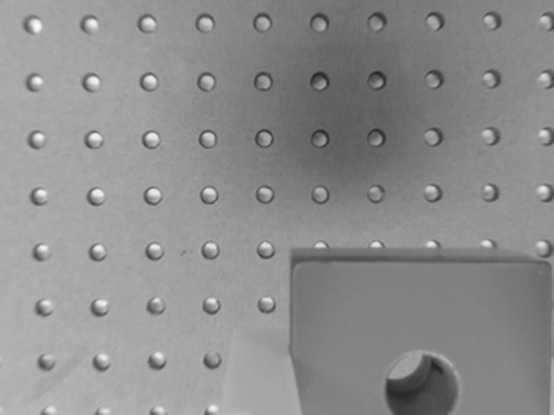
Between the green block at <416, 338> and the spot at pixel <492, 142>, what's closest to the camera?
The green block at <416, 338>
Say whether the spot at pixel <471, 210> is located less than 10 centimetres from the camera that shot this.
No
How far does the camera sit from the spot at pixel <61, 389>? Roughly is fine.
Approximately 24 centimetres
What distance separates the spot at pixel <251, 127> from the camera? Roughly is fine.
Approximately 24 centimetres
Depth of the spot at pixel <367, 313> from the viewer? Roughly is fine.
Approximately 12 centimetres
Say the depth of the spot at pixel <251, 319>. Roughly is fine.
Approximately 24 centimetres
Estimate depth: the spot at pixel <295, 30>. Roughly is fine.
Approximately 24 centimetres
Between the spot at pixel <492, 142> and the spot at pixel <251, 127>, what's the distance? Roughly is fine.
Approximately 11 centimetres
